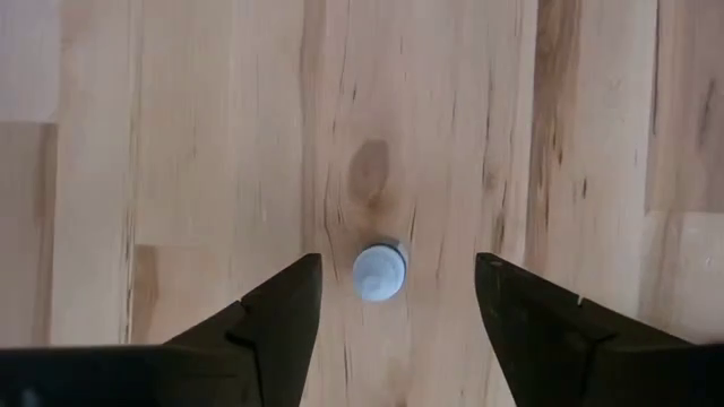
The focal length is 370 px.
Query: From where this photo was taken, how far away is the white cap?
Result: about 0.124 m
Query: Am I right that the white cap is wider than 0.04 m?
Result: no
